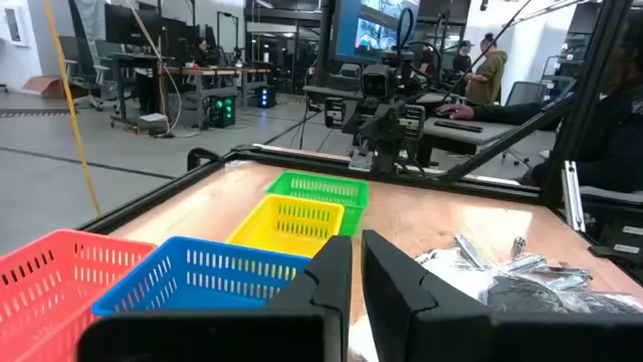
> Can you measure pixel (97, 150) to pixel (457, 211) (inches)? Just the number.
149.3
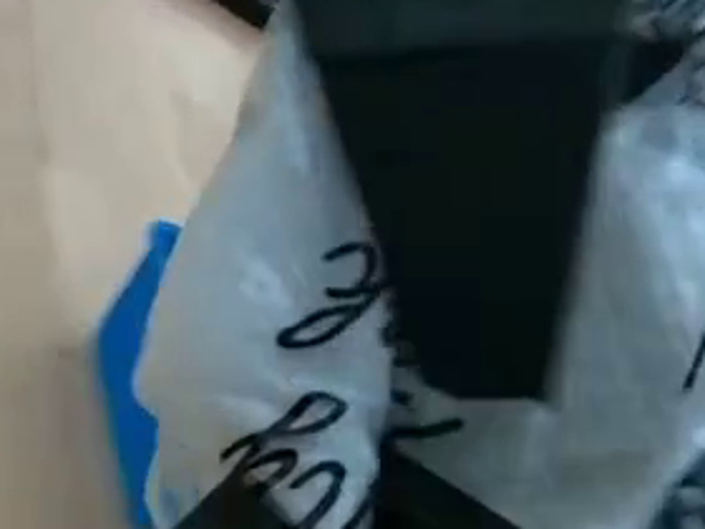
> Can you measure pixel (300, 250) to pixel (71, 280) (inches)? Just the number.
9.5
